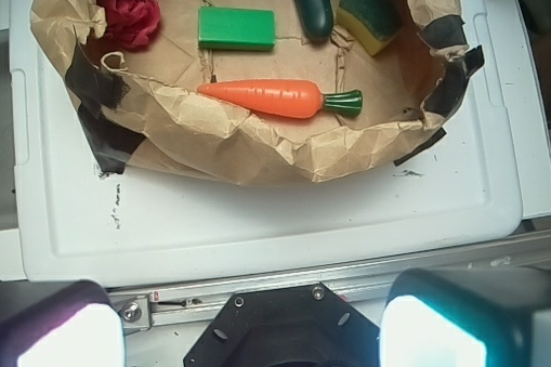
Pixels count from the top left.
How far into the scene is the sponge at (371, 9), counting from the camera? About 268 mm from the camera.
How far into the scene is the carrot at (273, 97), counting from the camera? About 275 mm from the camera.
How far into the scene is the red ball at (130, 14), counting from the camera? About 271 mm from the camera.
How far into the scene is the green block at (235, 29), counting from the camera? About 283 mm from the camera.
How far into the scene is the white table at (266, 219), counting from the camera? About 280 mm from the camera.
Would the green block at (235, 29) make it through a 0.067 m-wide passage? yes
